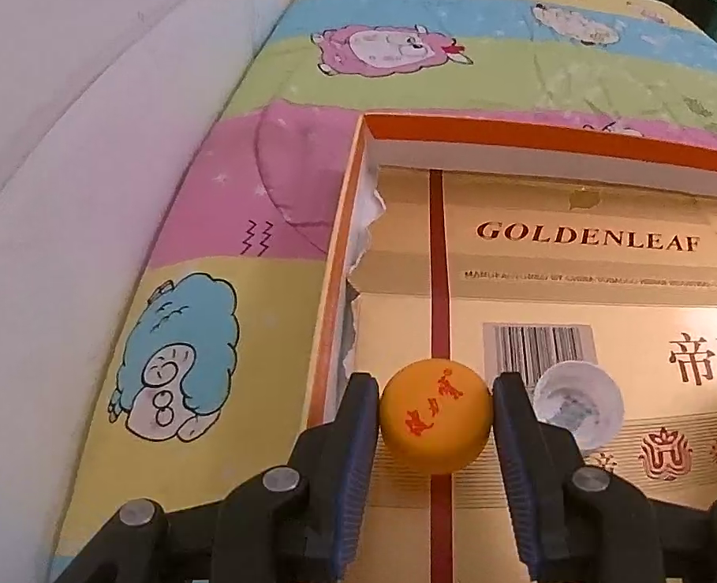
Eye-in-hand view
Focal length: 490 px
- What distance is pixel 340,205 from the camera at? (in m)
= 0.175
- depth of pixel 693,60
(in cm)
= 35.4
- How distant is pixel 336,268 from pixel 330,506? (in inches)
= 4.0
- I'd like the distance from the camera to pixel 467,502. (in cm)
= 13.5
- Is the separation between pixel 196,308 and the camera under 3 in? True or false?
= false
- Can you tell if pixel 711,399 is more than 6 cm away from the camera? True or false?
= true
